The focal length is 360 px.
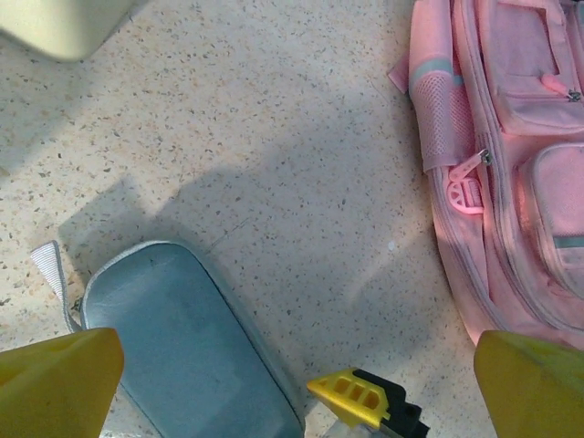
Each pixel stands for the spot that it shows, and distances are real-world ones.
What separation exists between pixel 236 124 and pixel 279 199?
68 mm

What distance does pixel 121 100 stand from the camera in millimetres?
245

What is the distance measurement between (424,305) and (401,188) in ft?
0.37

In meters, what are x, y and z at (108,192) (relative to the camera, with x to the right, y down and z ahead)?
(-0.122, -0.018, 0.235)

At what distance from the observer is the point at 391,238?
329 millimetres

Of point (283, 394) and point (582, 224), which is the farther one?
point (582, 224)

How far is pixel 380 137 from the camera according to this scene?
336 millimetres

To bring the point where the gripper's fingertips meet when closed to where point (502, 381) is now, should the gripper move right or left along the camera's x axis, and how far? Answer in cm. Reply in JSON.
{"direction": "right", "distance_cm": 4.8}

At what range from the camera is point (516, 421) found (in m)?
0.08

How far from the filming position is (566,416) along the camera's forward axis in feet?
0.21

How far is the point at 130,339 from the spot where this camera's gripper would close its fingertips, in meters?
0.15

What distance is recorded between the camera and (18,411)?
6.1cm

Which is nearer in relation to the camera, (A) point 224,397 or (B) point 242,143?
(A) point 224,397

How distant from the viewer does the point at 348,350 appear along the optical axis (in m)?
0.30

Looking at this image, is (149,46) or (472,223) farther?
(472,223)

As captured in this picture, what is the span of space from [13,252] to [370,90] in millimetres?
308

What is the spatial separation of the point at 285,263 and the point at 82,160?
0.16 m

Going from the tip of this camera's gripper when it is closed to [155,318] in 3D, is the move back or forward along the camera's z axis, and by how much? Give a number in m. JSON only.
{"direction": "forward", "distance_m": 0.114}

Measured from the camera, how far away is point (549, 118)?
32.6 centimetres

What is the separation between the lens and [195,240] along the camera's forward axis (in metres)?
0.26

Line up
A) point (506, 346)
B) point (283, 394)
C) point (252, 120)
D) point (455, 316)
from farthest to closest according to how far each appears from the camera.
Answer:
point (455, 316) → point (252, 120) → point (283, 394) → point (506, 346)

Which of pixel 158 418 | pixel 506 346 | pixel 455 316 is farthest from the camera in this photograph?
pixel 455 316

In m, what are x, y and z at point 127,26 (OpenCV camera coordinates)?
(-0.118, -0.137, 0.251)

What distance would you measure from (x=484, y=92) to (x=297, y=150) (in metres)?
0.18

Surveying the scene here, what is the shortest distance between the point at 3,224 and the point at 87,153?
63 millimetres

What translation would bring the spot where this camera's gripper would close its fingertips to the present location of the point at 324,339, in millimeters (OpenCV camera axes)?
(25, 65, 197)

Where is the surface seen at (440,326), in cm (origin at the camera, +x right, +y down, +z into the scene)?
(14.4, 10.5, 34.3)
